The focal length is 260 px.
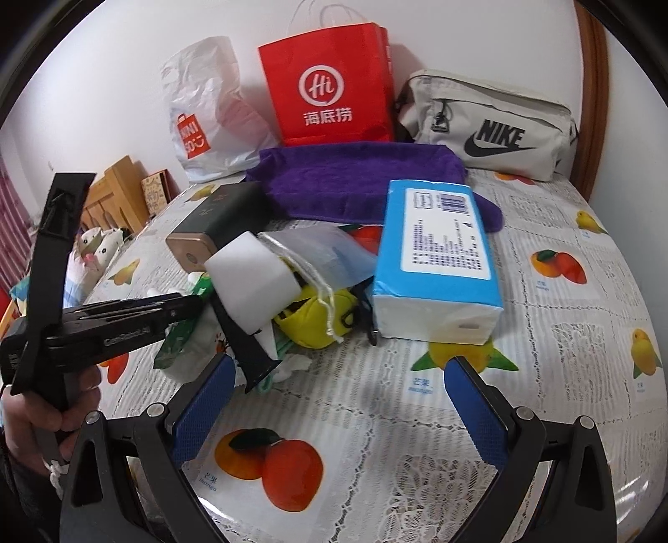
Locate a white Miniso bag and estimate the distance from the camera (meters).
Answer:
[205, 113], 0.364 meters

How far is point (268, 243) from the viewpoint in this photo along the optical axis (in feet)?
0.627

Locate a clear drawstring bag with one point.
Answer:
(326, 251)

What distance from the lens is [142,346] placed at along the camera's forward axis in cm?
11.1

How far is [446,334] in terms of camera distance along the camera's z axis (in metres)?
0.175

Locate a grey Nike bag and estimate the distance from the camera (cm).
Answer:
(489,125), 32.1 cm

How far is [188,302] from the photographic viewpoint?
0.166 meters

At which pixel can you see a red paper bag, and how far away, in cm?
[330,92], 37.3 cm

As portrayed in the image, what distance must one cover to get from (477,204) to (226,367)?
0.294 m

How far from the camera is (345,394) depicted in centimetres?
17.2

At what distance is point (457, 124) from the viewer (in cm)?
34.5

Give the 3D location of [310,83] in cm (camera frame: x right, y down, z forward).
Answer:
(-5.3, -37.0, 36.5)

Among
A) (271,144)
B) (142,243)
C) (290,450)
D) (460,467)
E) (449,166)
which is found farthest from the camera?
(271,144)

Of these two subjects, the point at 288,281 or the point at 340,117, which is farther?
the point at 340,117

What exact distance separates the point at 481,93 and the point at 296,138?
1.226ft

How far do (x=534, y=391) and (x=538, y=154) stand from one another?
0.419 m

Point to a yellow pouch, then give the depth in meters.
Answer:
[317, 318], 0.177 meters

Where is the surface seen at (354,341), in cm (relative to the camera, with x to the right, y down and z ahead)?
(1.2, 4.6, 20.2)

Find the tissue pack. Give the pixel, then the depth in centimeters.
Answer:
[443, 251], 17.3 centimeters

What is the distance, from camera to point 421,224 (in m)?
0.196

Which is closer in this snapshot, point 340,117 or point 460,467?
point 460,467

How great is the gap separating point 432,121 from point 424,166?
3.73 inches

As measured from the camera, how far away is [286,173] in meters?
0.445
